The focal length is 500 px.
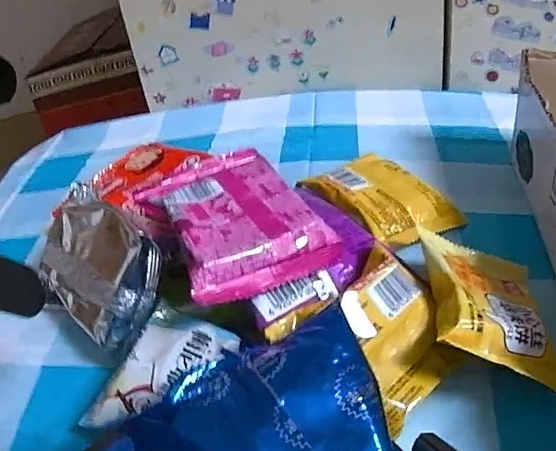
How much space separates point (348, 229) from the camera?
24.0 centimetres

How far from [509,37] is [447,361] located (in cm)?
31.8

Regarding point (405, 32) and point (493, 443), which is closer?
point (493, 443)

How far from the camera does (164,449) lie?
12.5 centimetres

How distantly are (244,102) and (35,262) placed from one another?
0.221m

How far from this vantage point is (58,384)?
0.229 meters

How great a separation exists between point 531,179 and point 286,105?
211mm

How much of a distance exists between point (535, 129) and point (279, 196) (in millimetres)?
160

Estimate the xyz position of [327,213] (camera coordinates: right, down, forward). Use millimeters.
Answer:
(24, -6, 247)

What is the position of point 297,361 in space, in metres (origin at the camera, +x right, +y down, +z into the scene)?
(0.005, 0.037, 0.137)

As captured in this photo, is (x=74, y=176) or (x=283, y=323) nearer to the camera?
(x=283, y=323)

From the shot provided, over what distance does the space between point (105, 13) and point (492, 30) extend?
2.079 ft

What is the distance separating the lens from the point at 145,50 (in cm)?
41.7

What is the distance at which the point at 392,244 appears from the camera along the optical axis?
10.02 inches

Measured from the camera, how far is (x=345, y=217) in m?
0.246

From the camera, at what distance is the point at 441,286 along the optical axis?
206 mm

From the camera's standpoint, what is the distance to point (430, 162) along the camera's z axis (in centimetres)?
33.6

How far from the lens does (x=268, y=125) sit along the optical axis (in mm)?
397

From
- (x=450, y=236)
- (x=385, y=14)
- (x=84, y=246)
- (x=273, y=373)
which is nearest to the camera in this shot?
(x=273, y=373)

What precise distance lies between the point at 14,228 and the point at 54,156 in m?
0.099

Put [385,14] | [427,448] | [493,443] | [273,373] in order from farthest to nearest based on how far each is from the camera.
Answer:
[385,14]
[493,443]
[273,373]
[427,448]

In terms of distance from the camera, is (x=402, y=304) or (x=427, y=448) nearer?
(x=427, y=448)

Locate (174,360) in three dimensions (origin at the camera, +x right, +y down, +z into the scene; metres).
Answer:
(-0.043, 0.055, 0.200)
